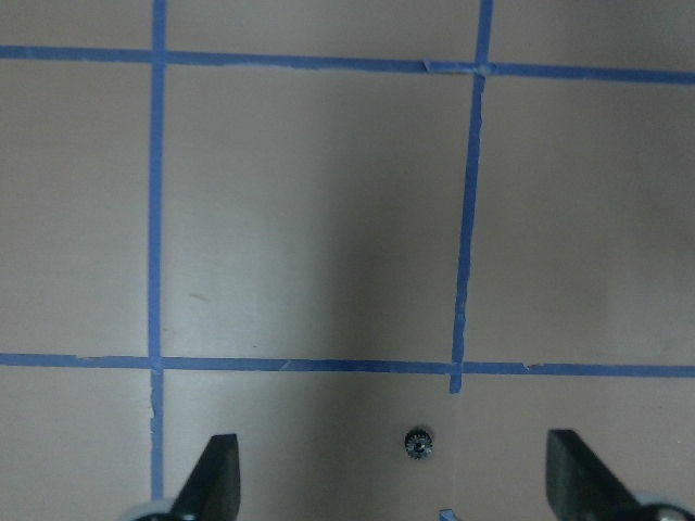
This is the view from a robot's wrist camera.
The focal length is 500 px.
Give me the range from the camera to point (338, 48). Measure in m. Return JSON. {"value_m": 0.383}
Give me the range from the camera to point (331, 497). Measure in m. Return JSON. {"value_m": 0.425}
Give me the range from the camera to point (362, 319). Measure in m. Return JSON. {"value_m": 0.408}
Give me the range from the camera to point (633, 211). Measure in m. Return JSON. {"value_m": 0.402}
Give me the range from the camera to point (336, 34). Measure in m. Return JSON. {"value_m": 0.382}
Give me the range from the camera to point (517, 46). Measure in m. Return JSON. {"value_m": 0.385}
